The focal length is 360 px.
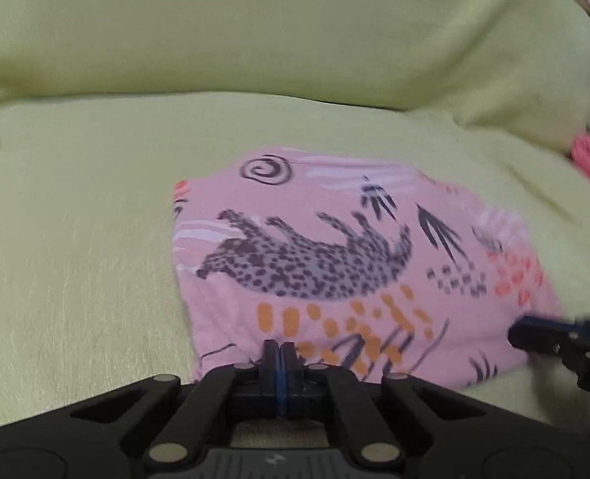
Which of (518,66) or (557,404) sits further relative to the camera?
(518,66)

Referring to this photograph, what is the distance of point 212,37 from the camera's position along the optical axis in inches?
17.85

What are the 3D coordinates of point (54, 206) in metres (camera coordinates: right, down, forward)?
(-0.191, -0.030, 0.242)

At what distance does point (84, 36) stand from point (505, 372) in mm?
616

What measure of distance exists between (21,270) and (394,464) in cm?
23.4

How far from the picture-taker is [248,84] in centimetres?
51.0

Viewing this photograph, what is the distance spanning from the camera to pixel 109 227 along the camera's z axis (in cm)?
22.4

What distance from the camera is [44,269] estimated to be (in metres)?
0.186

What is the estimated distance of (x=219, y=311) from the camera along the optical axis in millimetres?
169

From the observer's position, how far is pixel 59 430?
0.182ft

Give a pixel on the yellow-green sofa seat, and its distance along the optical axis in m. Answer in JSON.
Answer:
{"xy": [39, 266], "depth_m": 0.187}

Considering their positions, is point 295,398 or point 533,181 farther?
point 533,181

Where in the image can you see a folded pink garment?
[330,252]

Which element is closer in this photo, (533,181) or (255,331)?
(255,331)

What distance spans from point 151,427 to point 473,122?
75.0cm

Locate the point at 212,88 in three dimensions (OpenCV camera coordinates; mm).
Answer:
(-121, -229, 503)

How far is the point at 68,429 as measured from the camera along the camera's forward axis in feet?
0.185

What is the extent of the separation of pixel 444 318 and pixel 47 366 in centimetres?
22.4

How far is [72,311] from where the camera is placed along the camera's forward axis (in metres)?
0.166
